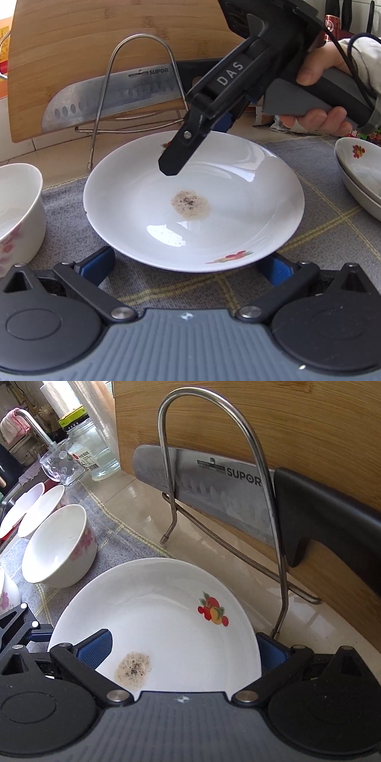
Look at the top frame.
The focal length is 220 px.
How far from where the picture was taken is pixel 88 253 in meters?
0.147

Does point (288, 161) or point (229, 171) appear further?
point (288, 161)

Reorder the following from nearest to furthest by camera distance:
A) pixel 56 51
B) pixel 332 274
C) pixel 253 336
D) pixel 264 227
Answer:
pixel 253 336 → pixel 332 274 → pixel 264 227 → pixel 56 51

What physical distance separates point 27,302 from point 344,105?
0.768 ft

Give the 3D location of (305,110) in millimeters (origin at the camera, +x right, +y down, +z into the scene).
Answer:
(99, -69, 160)

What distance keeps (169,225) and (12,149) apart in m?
0.317

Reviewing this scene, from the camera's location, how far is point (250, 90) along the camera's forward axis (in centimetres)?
13.7

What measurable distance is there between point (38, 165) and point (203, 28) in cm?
30.0

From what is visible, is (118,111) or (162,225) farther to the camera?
(118,111)

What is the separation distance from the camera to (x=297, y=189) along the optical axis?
0.161m

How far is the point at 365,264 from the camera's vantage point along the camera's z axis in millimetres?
134

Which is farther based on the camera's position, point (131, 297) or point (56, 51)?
point (56, 51)

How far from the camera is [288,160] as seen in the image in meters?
0.263

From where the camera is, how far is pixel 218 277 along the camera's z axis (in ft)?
0.447

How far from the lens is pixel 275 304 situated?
61 millimetres

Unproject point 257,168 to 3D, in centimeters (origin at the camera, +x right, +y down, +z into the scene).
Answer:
(6.6, -2.1, 20.7)

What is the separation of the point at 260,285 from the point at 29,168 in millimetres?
205

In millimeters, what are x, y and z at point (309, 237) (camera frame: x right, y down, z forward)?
(101, 39, 163)

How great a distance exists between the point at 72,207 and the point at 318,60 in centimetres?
25.0

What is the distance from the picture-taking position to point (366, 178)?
239mm

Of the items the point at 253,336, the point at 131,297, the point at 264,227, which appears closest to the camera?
the point at 253,336

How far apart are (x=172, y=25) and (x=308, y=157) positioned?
257 millimetres

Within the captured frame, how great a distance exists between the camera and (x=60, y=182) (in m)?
0.220
